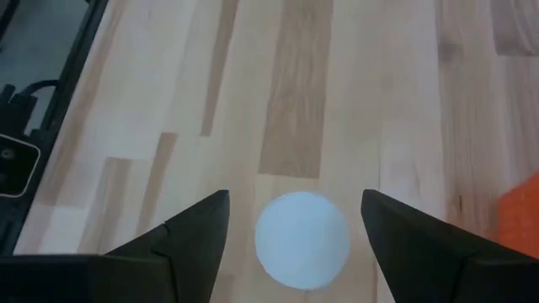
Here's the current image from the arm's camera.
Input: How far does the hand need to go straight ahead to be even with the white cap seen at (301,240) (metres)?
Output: 0.011 metres
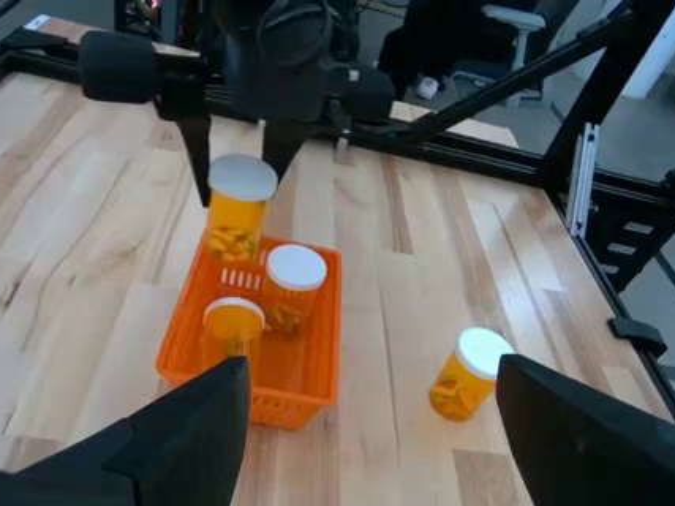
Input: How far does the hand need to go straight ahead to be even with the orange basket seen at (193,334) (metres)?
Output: 0.240 metres
